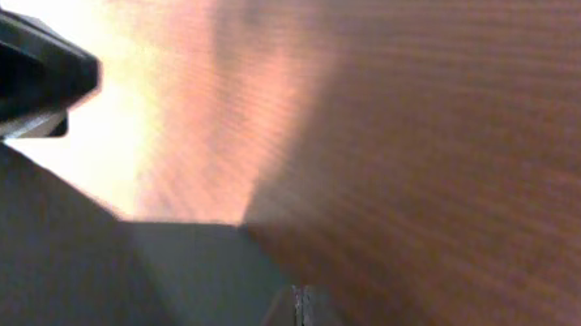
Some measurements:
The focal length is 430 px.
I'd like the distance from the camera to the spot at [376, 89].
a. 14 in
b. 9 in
b.

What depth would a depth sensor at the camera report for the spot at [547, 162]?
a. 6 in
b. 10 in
a.

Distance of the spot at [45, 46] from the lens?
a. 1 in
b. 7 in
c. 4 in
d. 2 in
b.

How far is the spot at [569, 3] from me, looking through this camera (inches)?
6 in

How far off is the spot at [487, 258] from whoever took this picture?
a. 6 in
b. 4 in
a.

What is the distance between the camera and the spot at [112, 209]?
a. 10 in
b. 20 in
b.

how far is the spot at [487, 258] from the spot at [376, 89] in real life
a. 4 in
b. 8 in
a.

